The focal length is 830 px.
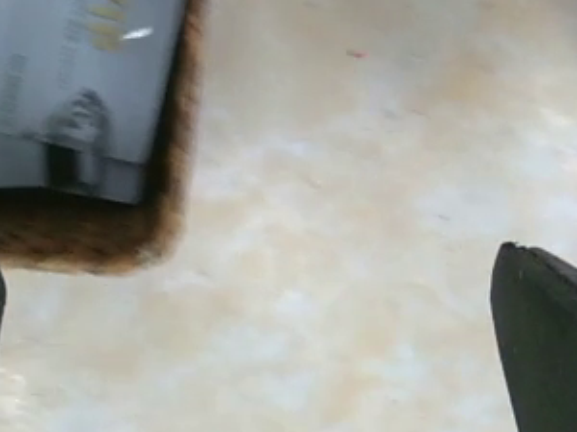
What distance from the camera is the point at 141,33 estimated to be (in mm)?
281

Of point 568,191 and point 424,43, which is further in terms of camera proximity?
point 568,191

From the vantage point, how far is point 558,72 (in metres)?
0.32

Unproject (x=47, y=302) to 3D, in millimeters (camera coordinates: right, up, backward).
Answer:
(-92, -33, -317)

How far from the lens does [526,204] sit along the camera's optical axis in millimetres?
330

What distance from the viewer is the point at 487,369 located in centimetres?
34.6

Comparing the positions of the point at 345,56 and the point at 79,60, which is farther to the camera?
the point at 345,56

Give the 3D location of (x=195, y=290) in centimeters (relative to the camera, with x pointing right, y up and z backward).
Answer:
(-3.6, -2.9, -32.3)

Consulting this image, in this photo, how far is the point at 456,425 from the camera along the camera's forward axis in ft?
1.15

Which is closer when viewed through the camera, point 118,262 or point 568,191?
point 118,262

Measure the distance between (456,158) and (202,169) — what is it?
0.10 metres

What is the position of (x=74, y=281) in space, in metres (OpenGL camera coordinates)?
(-0.082, -0.025, -0.316)

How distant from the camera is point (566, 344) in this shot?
0.12 meters

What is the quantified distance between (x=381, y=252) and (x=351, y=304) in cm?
2.4

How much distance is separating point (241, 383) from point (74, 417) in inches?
2.65

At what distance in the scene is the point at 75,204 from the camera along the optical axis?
0.29 m

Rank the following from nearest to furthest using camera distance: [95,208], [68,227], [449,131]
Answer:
[68,227] → [95,208] → [449,131]

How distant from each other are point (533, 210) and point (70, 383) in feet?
0.64

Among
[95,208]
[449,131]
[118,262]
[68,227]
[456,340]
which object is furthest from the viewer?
[456,340]

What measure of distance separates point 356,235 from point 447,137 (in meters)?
0.05

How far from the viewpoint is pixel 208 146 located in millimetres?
309

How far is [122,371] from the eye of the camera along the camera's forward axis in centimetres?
32.8

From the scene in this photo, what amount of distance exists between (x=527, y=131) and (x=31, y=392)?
21.8cm
